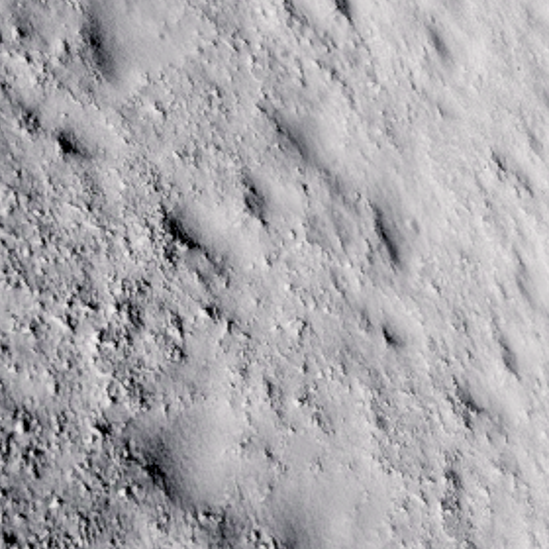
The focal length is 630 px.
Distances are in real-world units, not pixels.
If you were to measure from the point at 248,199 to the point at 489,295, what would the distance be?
3823mm

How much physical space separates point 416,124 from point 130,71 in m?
4.33

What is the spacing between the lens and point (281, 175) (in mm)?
7579

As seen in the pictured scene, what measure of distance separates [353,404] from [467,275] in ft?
9.16

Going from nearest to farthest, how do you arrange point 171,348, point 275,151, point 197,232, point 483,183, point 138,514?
point 138,514 → point 171,348 → point 197,232 → point 275,151 → point 483,183

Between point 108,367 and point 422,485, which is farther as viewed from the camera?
point 422,485

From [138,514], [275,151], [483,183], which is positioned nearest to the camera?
[138,514]

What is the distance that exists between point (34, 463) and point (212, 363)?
169cm

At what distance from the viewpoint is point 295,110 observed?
8.08m

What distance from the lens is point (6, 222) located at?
5817 mm

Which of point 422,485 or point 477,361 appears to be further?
point 477,361

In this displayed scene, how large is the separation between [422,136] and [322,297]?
3.44 m

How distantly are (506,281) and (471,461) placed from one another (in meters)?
2.74

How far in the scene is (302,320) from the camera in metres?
7.03

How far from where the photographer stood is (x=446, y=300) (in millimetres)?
8231

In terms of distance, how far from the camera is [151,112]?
273 inches

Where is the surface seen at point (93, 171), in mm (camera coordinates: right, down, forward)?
(-1725, -1045, 6374)

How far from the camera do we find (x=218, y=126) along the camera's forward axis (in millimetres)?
7344

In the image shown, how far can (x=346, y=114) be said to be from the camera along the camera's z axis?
28.0ft

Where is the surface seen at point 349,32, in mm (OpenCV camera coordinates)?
(1171, -3725, 9154)

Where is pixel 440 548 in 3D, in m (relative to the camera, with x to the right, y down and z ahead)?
(1.82, 2.87, 6.95)

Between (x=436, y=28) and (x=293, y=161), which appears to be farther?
(x=436, y=28)

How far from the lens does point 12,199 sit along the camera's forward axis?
591cm
